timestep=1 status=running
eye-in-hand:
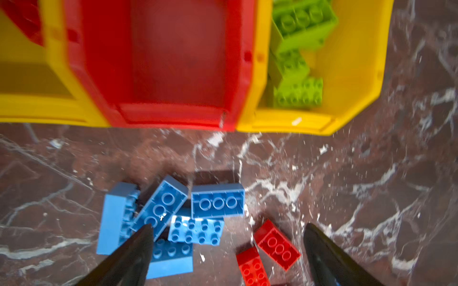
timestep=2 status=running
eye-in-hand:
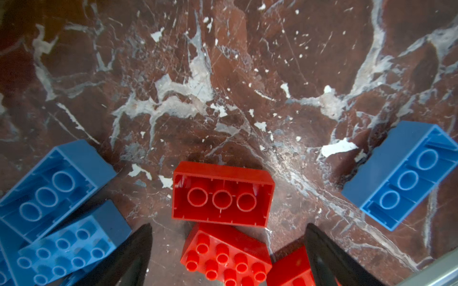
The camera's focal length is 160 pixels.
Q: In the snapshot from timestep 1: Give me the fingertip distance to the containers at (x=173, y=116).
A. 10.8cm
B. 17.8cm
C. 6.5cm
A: A. 10.8cm
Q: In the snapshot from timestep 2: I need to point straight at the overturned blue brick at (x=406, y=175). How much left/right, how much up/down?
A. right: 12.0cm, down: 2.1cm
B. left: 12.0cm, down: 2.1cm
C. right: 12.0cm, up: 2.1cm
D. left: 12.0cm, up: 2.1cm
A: C. right: 12.0cm, up: 2.1cm
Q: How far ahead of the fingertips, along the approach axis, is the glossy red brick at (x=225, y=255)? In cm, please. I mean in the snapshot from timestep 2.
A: 0.6cm.
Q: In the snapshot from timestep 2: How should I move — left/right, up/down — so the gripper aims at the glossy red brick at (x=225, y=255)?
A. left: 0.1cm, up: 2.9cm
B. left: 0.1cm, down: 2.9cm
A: B. left: 0.1cm, down: 2.9cm
